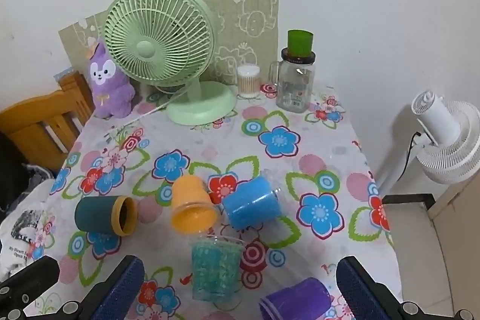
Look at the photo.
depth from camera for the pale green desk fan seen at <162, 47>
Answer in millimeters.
Close to 305mm.

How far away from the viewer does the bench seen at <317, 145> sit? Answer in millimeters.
The depth is 449mm.

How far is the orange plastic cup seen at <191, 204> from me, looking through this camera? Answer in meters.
The depth is 0.303m.

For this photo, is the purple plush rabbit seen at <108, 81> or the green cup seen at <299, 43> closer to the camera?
The green cup sits closer.

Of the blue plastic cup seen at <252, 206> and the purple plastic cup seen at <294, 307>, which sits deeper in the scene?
The blue plastic cup, I'd say.

